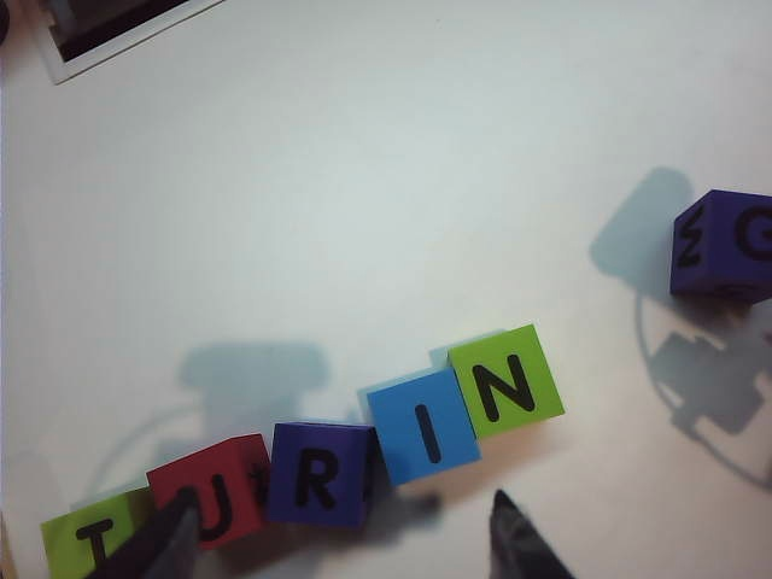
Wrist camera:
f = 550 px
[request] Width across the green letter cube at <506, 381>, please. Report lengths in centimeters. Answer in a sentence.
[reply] I'd estimate 4.8 cm.
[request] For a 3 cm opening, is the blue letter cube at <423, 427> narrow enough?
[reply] no
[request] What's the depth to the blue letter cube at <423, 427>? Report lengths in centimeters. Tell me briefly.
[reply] Somewhere near 29.1 cm.
